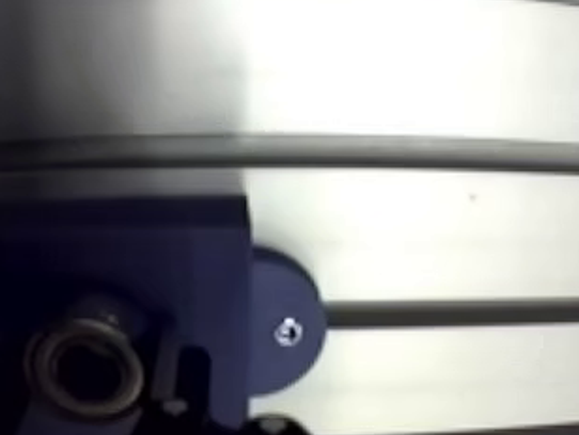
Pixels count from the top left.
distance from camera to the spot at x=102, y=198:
192 mm
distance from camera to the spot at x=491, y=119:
197 mm
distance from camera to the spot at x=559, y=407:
235 mm
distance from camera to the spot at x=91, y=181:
192 mm
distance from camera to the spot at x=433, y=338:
220 mm
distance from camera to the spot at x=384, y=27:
186 mm
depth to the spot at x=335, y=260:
207 mm
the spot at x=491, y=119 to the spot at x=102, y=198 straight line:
110 mm
